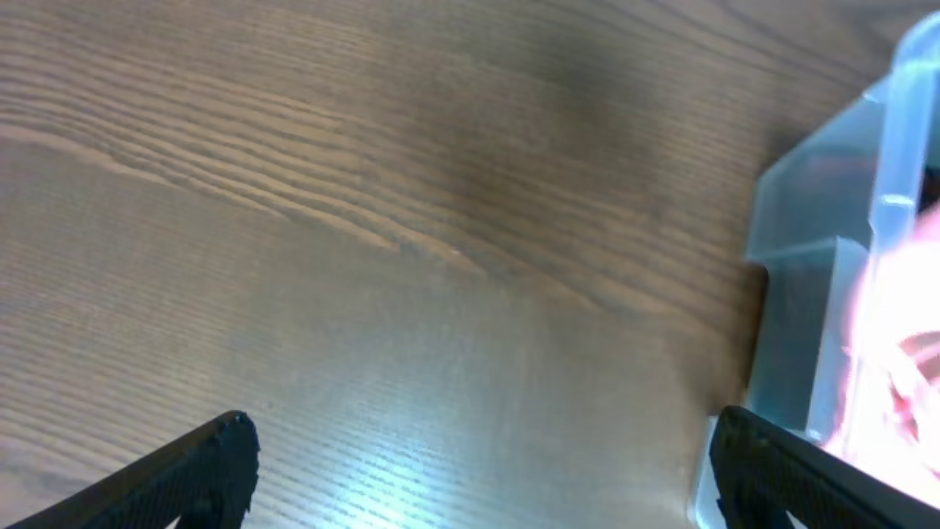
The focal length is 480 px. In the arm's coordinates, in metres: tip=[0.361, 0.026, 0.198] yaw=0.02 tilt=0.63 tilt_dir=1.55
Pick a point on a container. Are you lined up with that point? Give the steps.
Container: at (840, 197)
Spot straight below the gripper: (462, 374)
Error right in the image ≈ 0.171 m
Error up in the image ≈ 0.085 m
Image right, in the arm's axes = (cos(yaw), sin(yaw)) = (cos(0.02), sin(0.02)) = (1.000, 0.020)
Image up, in the arm's axes = (-sin(yaw), cos(yaw)) = (-0.020, 1.000)
Move = error right × image right + error up × image up = 0.171 × (1.000, 0.020) + 0.085 × (-0.020, 1.000) = (0.169, 0.088) m
New position = tip + move = (0.361, 0.026) + (0.169, 0.088) = (0.530, 0.114) m
Distance to move = √(0.169² + 0.088²) = 0.191 m
Lined up (within 0.02 m)? 0.191 ≥ 0.02, so no
